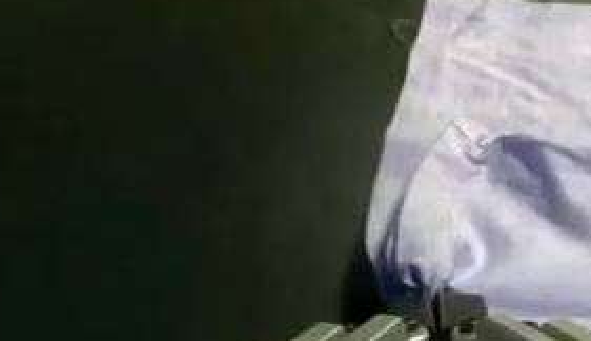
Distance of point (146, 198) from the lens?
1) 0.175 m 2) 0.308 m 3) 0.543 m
2
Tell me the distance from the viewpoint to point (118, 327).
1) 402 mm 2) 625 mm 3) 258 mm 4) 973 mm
3
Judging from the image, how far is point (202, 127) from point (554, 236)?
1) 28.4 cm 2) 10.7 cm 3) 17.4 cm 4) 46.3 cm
3
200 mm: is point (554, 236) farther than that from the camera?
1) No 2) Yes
2
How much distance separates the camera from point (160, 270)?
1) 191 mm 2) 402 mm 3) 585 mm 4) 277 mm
4
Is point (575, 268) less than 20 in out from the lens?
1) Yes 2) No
1
